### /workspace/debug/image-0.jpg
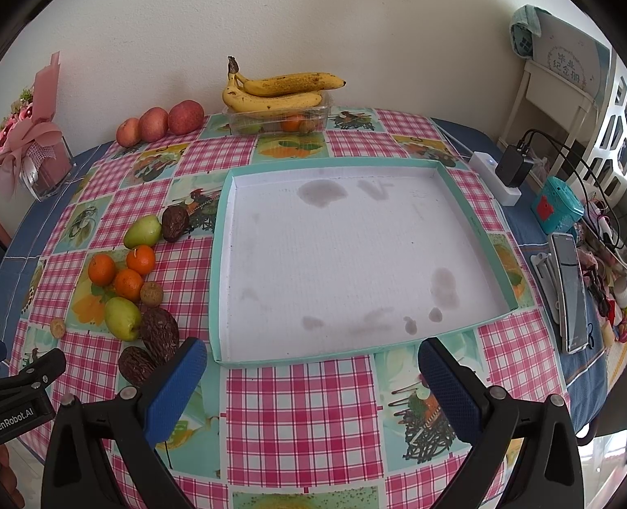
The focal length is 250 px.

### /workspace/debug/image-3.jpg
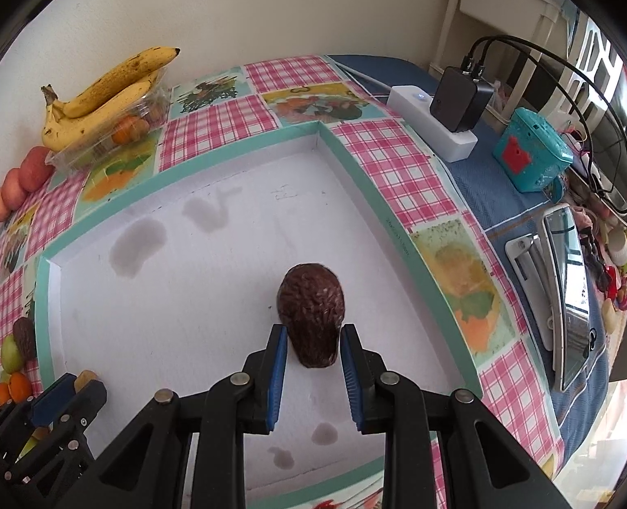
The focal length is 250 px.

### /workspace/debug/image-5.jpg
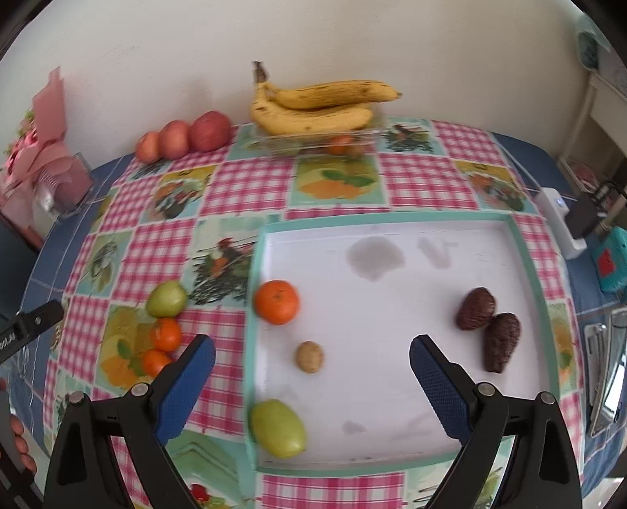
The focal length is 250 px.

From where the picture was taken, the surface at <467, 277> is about 8.9 inches away.
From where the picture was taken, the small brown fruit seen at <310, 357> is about 7.3 inches away.
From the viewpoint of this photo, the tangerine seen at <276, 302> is 7.9 inches away.
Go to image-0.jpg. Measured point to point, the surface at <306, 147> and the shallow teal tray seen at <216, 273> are 9.9 inches apart.
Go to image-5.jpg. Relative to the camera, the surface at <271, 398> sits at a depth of 7.4 inches.
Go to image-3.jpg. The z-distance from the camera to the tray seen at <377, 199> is 6.2 inches.
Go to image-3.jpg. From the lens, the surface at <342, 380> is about 5.2 inches away.
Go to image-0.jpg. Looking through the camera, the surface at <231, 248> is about 10.0 inches away.
